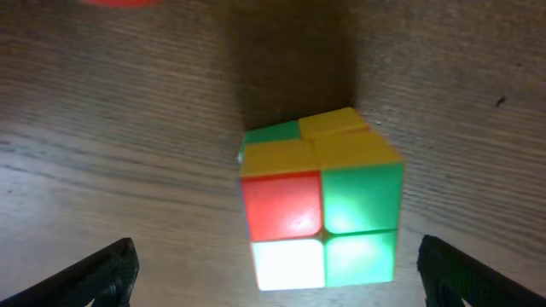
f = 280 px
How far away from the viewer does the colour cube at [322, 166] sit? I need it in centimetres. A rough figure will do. The z-distance from the camera to the colour cube at [322, 166] is 8 cm.
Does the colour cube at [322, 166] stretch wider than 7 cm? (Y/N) N
